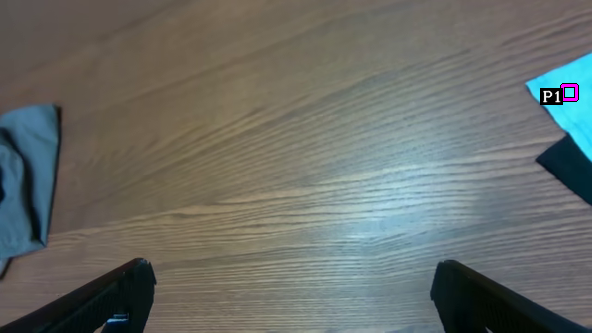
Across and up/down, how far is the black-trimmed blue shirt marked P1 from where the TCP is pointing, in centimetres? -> right 27.1 cm and up 1.4 cm
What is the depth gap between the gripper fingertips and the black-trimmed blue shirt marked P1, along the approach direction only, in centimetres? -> 22.7 cm
